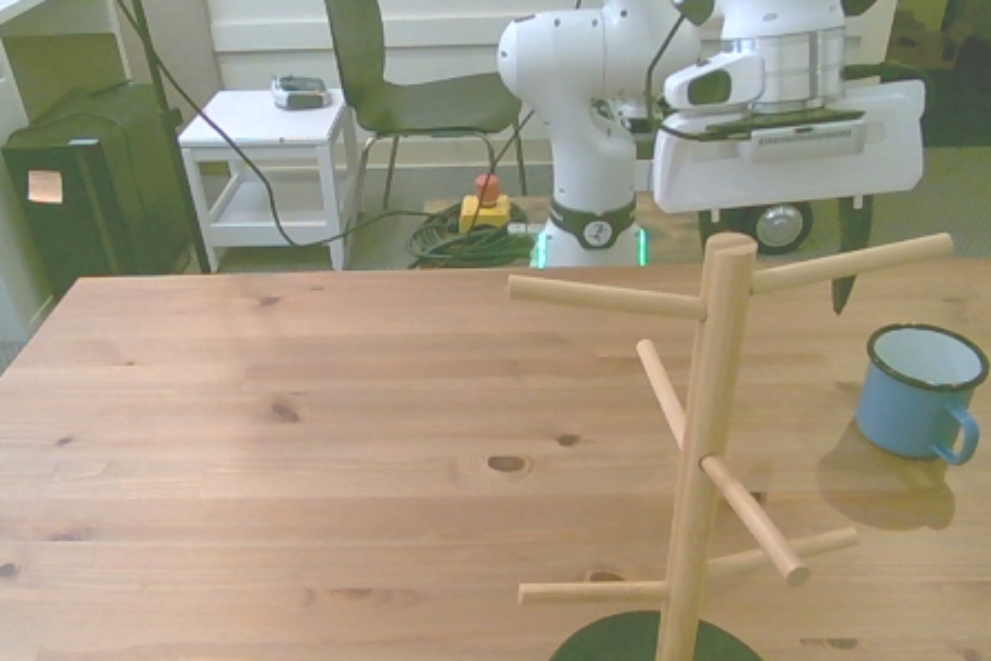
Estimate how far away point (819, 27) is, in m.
0.604
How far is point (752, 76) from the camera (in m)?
0.622
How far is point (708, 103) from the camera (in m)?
0.639
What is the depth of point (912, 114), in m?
0.637
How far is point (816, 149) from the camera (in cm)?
65.5
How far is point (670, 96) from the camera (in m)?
0.645
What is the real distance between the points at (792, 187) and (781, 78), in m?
0.089
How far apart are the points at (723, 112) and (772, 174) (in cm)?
6.3
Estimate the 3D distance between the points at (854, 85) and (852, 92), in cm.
0.5
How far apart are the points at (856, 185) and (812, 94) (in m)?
0.086
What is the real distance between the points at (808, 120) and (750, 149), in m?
0.045
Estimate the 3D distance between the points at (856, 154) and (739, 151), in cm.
8.5
